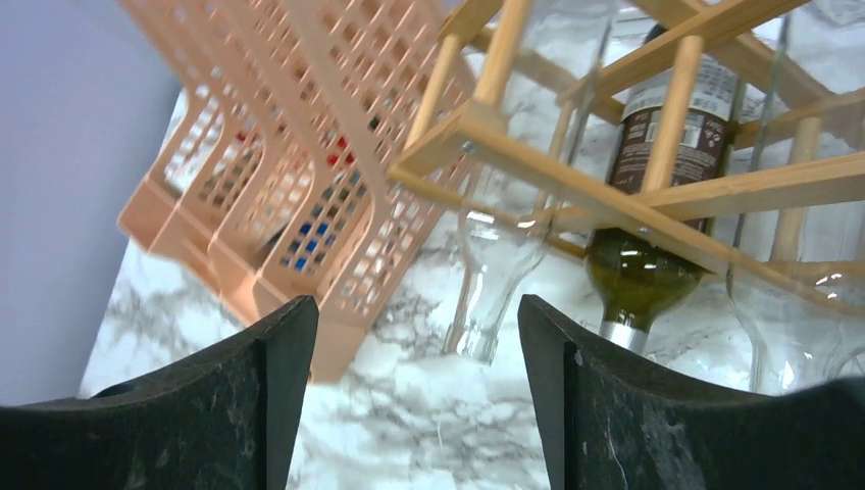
How far ahead, along the approach direction, is the bottle at pixel (644, 278) from the gripper fingers (inches)? Just the number.
3.1
Is the bottle at pixel (644, 278) on the gripper's right or left side?
right
